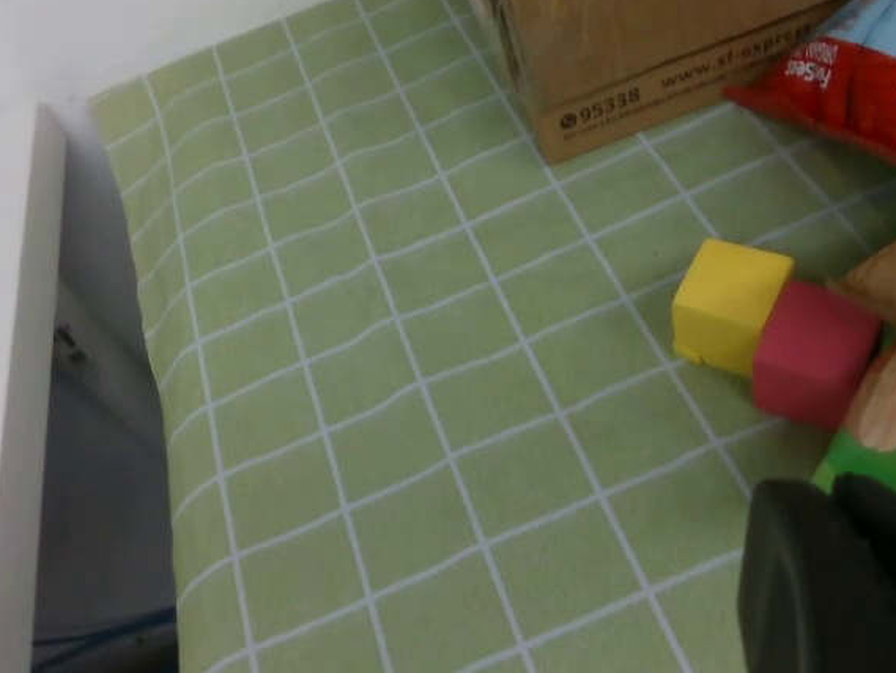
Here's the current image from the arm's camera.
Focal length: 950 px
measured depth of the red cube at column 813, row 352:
338 mm
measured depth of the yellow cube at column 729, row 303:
361 mm
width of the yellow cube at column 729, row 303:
35 mm
